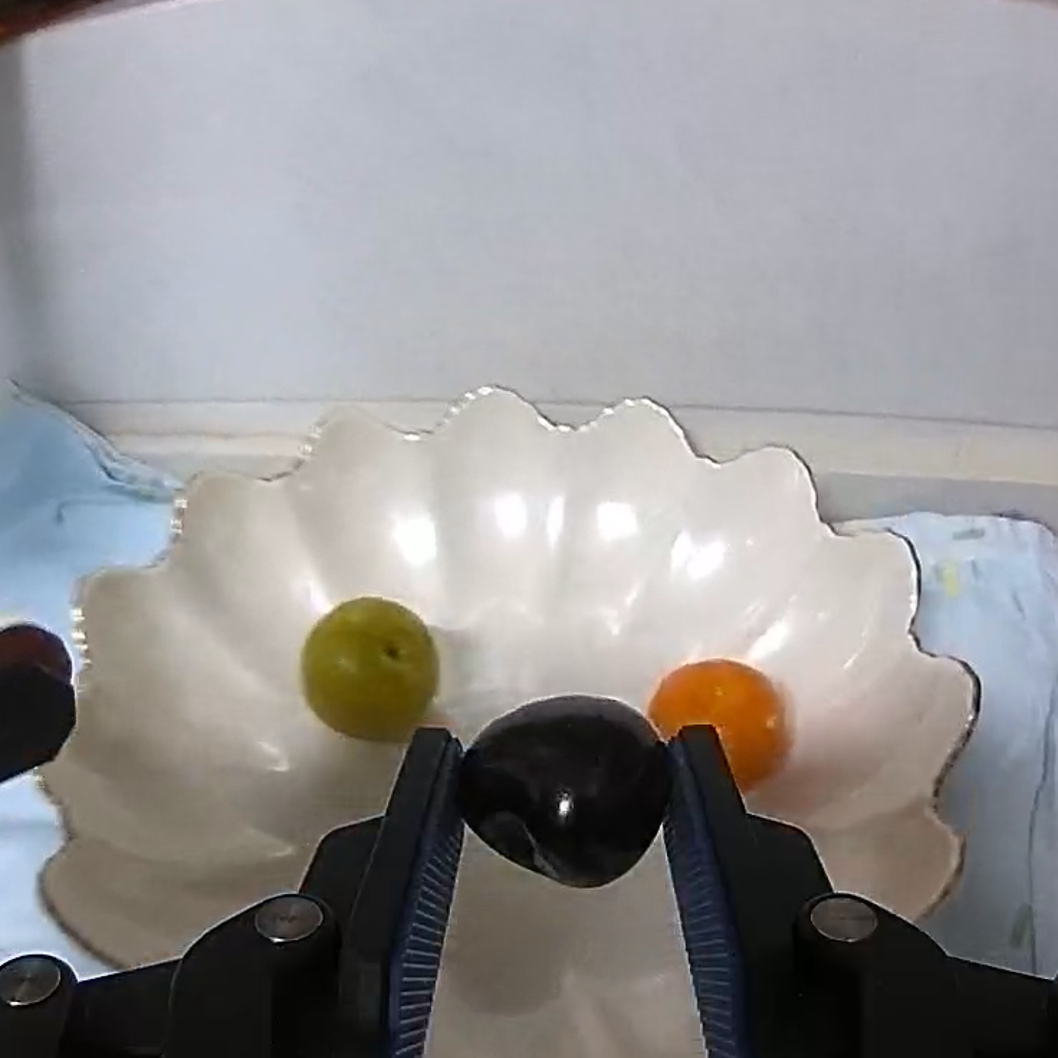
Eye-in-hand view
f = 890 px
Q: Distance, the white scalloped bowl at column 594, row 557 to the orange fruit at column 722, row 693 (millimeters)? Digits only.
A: 96
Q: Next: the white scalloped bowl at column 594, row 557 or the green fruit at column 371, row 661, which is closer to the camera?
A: green fruit
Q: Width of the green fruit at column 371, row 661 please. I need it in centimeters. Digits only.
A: 4.5
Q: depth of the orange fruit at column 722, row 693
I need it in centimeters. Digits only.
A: 26.9
